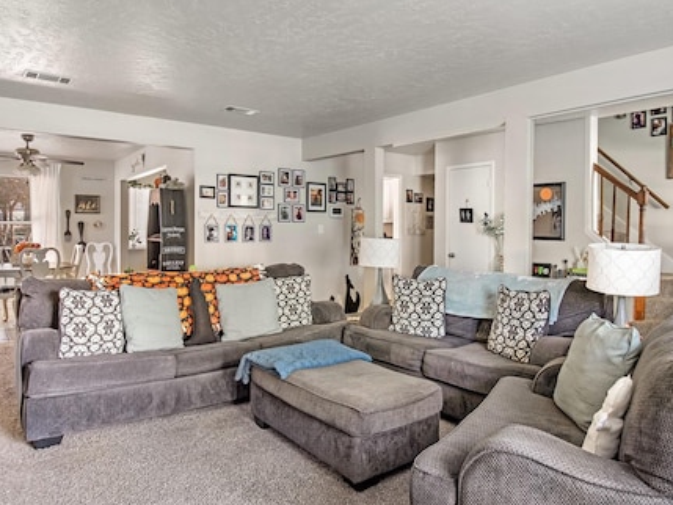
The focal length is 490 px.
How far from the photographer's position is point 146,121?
5.28 metres

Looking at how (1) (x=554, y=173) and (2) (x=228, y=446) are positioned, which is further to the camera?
(1) (x=554, y=173)

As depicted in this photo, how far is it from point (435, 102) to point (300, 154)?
8.17 ft

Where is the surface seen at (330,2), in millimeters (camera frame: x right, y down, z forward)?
(-34, -1319, 2477)

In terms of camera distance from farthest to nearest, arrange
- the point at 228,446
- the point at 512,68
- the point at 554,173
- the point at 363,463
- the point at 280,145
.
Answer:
the point at 280,145 → the point at 554,173 → the point at 512,68 → the point at 228,446 → the point at 363,463

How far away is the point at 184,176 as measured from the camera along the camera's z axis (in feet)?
20.1

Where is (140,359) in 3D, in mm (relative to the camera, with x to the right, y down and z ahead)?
(-1284, 696, 3238)

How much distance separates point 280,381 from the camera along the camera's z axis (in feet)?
9.53

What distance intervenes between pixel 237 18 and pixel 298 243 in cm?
417

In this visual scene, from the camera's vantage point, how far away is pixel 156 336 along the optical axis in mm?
3473

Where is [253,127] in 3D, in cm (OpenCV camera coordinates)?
(-102, -153, 585)

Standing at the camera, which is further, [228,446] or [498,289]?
[498,289]

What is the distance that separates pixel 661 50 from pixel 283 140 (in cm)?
437

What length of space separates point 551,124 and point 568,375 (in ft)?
12.4

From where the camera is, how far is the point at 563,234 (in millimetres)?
5186

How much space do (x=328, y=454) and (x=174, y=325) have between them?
1616 mm

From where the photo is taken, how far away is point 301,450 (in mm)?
2856

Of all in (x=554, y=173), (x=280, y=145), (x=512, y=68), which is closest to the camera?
(x=512, y=68)

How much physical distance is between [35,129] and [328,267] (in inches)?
154

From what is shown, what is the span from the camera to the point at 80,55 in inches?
129

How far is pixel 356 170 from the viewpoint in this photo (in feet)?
23.8

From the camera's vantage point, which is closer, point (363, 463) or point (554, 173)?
point (363, 463)

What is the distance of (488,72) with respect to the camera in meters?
3.65
